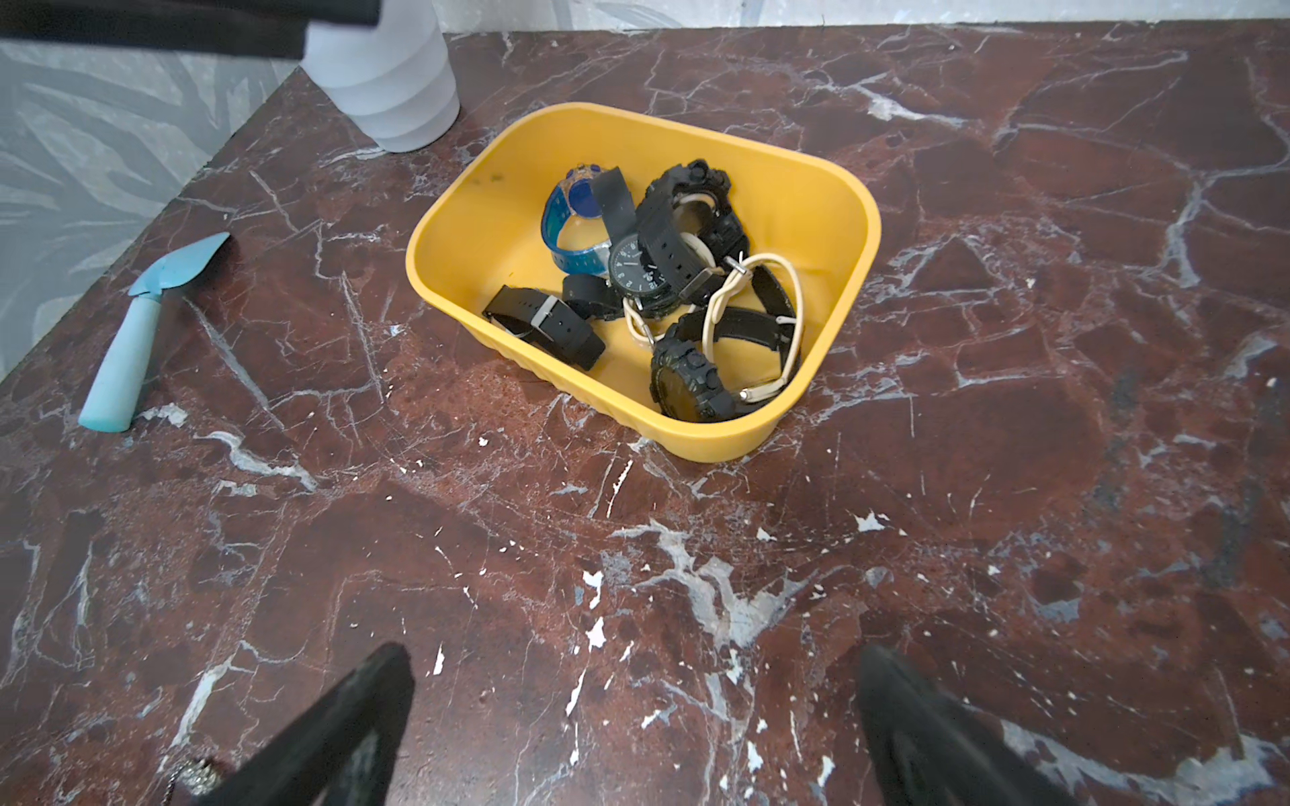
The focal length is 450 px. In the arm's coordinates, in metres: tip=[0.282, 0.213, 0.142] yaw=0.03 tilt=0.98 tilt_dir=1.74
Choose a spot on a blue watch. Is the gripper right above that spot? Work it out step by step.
Blue watch: at (571, 199)
Spot straight below the gripper: (690, 672)
Offset right in the image ≈ -0.066 m
Offset up in the image ≈ 0.277 m
Image right, in the arm's axes = (cos(yaw), sin(yaw)) = (cos(0.03), sin(0.03)) = (1.000, 0.030)
Image up, in the arm's axes = (-sin(yaw), cos(yaw)) = (-0.030, 1.000)
Move = offset right × image right + offset up × image up = -0.066 × (1.000, 0.030) + 0.277 × (-0.030, 1.000) = (-0.074, 0.275) m
New position = tip + move = (0.282, 0.213) + (-0.074, 0.275) = (0.208, 0.488) m
Distance to move = √((-0.074)² + 0.275²) = 0.285 m
Lined up (within 0.02 m)? 0.285 ≥ 0.02, so no
